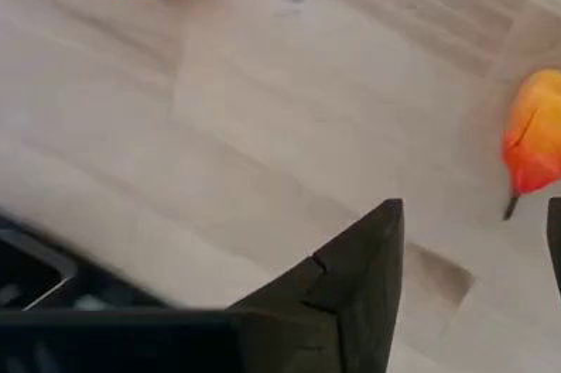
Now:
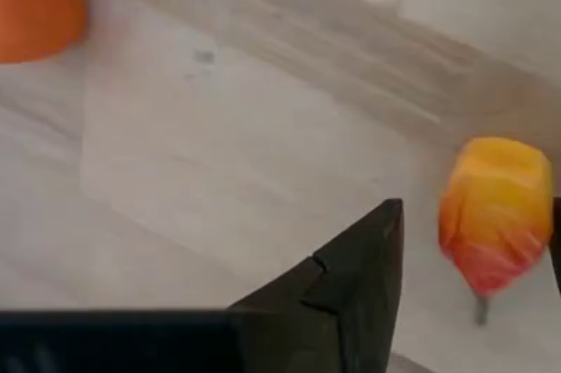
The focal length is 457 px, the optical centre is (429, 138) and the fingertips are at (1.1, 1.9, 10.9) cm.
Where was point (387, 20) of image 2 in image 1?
out of view
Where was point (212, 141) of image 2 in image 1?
[295, 70]
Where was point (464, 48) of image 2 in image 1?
out of view
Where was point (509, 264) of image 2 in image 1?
[555, 170]
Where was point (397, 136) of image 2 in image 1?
[455, 69]
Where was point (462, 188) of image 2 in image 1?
[531, 106]
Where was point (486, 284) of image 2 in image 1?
[529, 185]
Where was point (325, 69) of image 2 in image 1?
[399, 11]
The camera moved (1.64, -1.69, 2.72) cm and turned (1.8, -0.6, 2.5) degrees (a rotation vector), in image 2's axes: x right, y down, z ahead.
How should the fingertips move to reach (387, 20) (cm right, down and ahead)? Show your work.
In image 1: out of view, so can't triangulate
Depth by eye ≈ 10.7 cm
Right of the camera = (x - centre x) · depth / focal length = (387 - 429) · 10.7 / 457 = -1.0 cm
Down from the camera = (y - centre y) · depth / focal length = (20 - 138) · 10.7 / 457 = -2.8 cm
Offset = (right, down, depth) - fingertips = (-1.0, -2.8, 10.7) - (1.1, 1.9, 10.9) = (-2.1, -4.7, -0.2) cm
Would the fingertips close on that exact spot? no
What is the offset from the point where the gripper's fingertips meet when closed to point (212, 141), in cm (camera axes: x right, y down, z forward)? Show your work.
In image 1: (295, 70)
Lens distortion: small
Corrected for the turn = (295, 70) rotated by (-1.8, 0.6, -2.5) degrees = (298, 91)
Disparity in x = 298 - 212 = 86 px
Pixels from centre = 298 - 429 = -131 px
Depth = (focal length · move right - pixels from centre · move ahead) / disparity = (457 · 1.64 - (-131) · 2.72) / 86 = (749.48 - (-356.32)) / 86 = 1105.8 / 86 = 12.9 cm
Right of the camera = (x - centre x) · depth / focal length = (212 - 429) · 12.9 / 457 = -6.1 cm
Down from the camera = (y - centre y) · depth / focal length = (141 - 138) · 12.9 / 457 = 0.1 cm
Offset = (right, down, depth) - fingertips = (-6.1, 0.1, 12.9) - (1.1, 1.9, 10.9) = (-7.2, -1.8, 2.0) cm
Would the fingertips close on that exact spot? no
